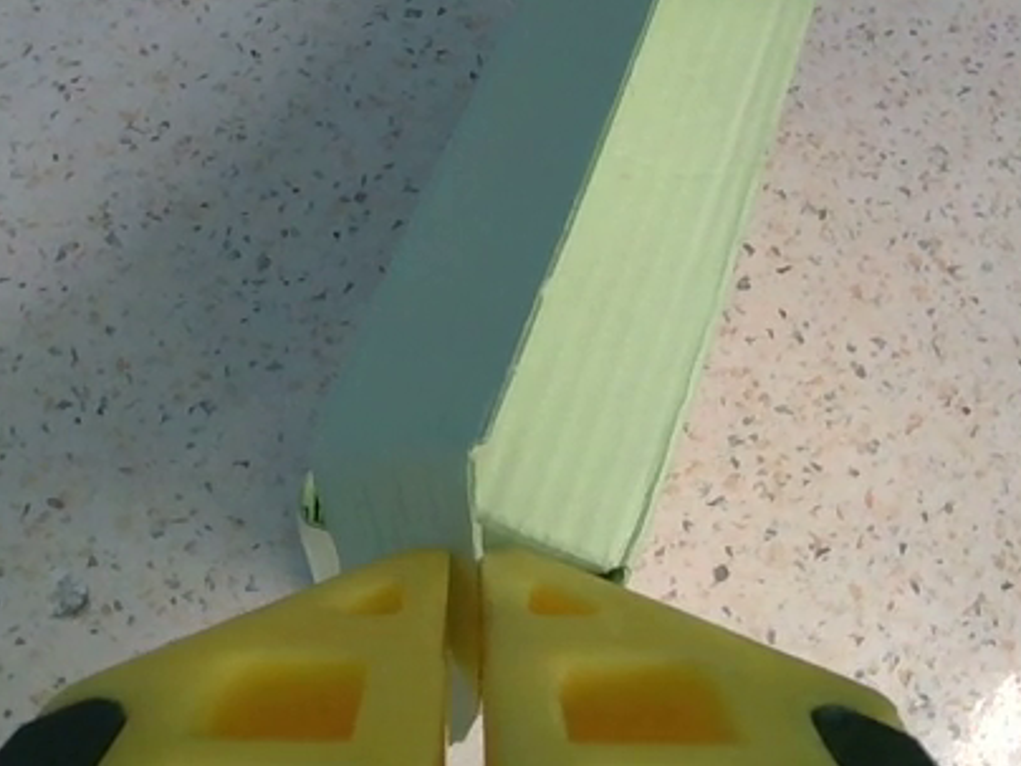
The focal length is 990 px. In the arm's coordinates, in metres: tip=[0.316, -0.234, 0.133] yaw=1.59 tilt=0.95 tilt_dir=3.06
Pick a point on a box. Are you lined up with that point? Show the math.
Box: pixel (617, 216)
Going straight down, the gripper lands at: (391, 674)
Offset right in the image ≈ 0.023 m
Offset up in the image ≈ 0.052 m
Image right, in the arm's axes = (cos(yaw), sin(yaw)) = (cos(1.59), sin(1.59)) = (-0.019, 1.000)
Image up, in the arm's axes = (-sin(yaw), cos(yaw)) = (-1.000, -0.019)
Move = offset right * image right + offset up * image up = 0.023 * (-0.019, 1.000) + 0.052 * (-1.000, -0.019) = (-0.052, 0.022) m
Target = tip + move = (0.316, -0.234) + (-0.052, 0.022) = (0.264, -0.212) m
Length of the move = sqrt((-0.052)^2 + 0.022^2) = 0.056 m
Lined up (within 0.02 m)? 0.056 >= 0.02, so no
